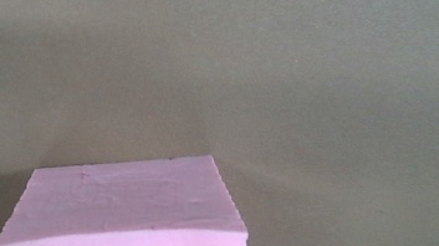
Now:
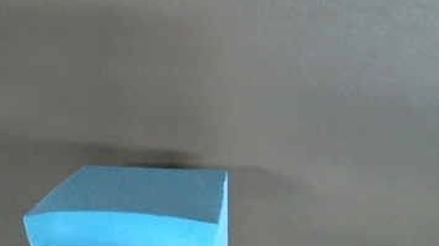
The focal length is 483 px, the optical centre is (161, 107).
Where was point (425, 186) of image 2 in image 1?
out of view
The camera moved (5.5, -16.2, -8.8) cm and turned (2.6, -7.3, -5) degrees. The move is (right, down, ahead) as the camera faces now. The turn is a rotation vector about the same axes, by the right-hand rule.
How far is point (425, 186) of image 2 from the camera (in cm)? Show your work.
In image 1: out of view, so can't triangulate
Depth ≈ 21.4 cm
